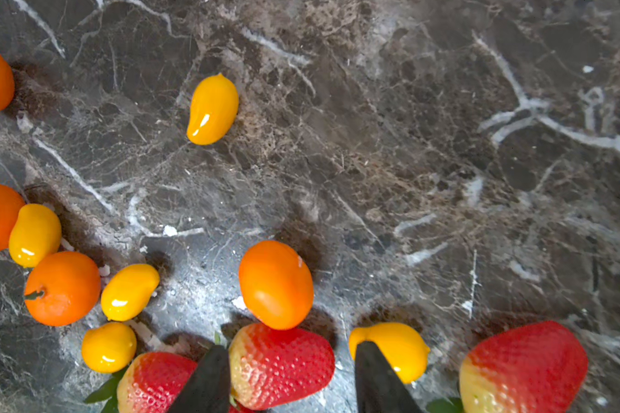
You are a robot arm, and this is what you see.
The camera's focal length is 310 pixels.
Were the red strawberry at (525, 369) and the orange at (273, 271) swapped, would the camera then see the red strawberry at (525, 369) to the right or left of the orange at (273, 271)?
left
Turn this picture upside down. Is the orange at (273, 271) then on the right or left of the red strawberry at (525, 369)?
right
